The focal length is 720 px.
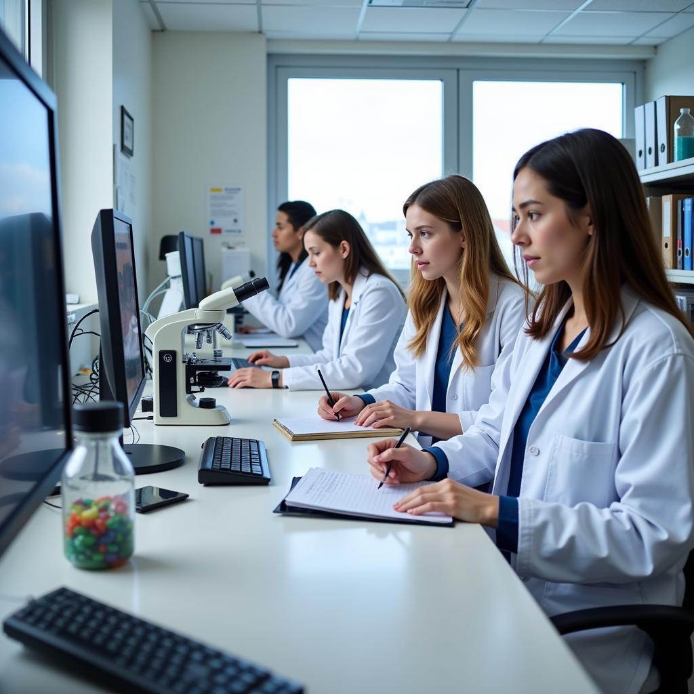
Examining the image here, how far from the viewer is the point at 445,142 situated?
4664mm

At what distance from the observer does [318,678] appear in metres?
0.63

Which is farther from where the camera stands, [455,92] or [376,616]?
[455,92]

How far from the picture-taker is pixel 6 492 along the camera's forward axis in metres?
0.69

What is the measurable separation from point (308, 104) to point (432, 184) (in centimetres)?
293

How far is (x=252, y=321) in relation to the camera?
4.57 meters

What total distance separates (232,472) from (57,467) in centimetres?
36

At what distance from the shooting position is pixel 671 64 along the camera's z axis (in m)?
4.38

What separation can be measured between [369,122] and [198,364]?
11.0 ft

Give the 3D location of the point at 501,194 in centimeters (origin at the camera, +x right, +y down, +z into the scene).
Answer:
(102, -101, 475)

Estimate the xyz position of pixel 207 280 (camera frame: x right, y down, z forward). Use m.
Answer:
(-0.84, -0.40, 4.36)

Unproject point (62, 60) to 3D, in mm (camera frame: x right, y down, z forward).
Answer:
(-1193, -1201, 3023)

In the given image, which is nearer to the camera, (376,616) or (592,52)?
(376,616)

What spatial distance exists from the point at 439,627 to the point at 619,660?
424 millimetres

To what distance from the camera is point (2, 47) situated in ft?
2.22

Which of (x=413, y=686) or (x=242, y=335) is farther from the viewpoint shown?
(x=242, y=335)

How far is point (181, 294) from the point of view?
119 inches

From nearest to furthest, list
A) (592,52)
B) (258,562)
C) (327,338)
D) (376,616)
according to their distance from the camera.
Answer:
(376,616), (258,562), (327,338), (592,52)

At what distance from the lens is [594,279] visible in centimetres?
111

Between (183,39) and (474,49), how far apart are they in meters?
1.78

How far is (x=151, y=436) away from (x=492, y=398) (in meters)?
0.72

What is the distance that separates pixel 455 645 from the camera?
68 cm

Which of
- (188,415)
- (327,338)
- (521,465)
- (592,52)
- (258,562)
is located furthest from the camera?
(592,52)
